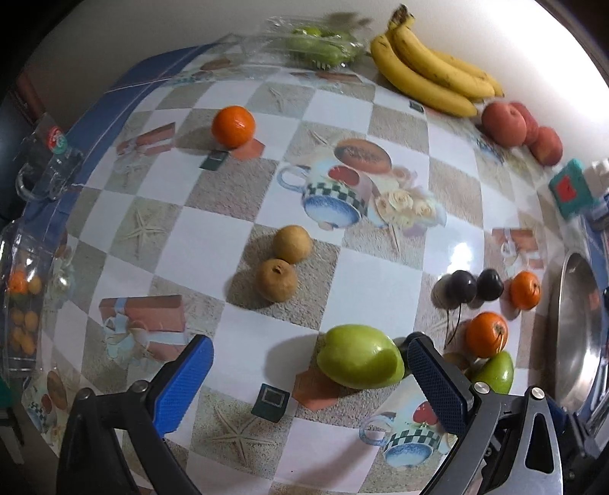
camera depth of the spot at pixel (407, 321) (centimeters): 15.4
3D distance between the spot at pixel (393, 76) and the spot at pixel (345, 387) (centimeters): 34.0
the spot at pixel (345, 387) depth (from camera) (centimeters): 14.0
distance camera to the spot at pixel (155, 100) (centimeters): 20.7
